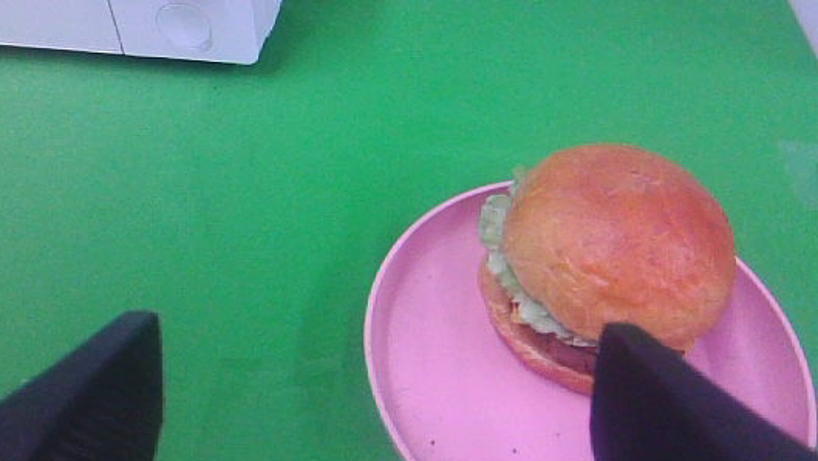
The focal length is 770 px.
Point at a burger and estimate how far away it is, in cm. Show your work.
Pixel: (603, 235)
Edge pixels: (487, 308), (722, 209)
Apparent span = sqrt((722 - 487)**2 + (308 - 209)**2) = 255 px
Physical span ~ 11.7 cm
Distance = focal length * physical span / apparent span = 770 * 11.7 / 255 = 35.3 cm
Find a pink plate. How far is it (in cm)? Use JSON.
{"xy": [489, 433], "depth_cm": 37.0}
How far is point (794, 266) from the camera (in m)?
0.445
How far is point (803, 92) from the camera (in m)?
0.548
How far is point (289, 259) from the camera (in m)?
0.438
